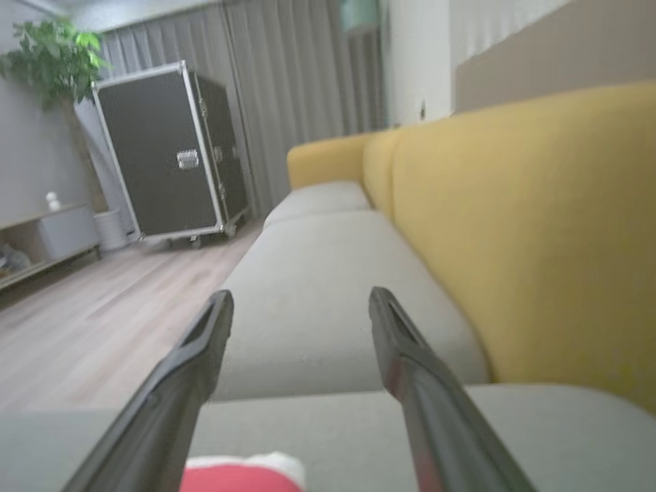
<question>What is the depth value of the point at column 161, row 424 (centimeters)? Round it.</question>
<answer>6 centimeters</answer>
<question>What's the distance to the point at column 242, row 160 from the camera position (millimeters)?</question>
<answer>3414 millimeters</answer>
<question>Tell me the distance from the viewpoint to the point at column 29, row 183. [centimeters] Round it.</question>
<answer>244 centimeters</answer>
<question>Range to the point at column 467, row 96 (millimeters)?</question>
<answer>1461 millimeters</answer>
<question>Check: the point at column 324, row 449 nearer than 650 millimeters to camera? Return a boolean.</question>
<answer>True</answer>
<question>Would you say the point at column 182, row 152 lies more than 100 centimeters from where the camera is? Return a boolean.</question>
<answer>True</answer>
